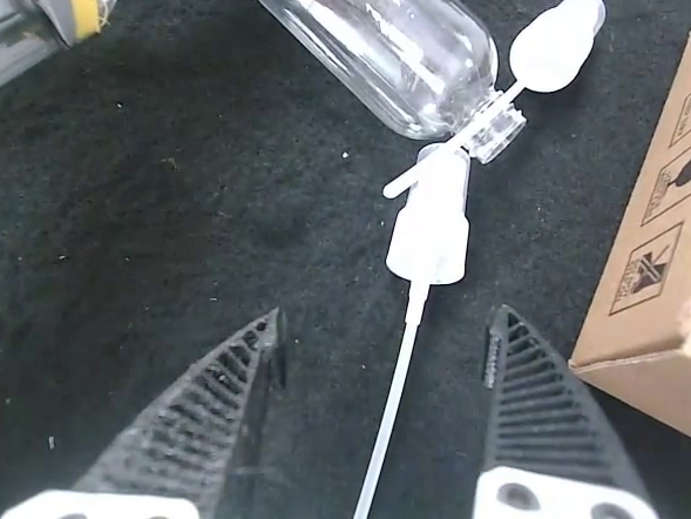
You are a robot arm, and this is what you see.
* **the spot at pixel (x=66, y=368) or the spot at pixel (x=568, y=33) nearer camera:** spot at pixel (x=66, y=368)
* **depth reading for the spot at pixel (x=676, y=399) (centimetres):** 13.9
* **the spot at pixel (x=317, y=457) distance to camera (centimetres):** 15.1
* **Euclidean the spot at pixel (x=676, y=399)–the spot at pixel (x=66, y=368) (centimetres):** 16.8
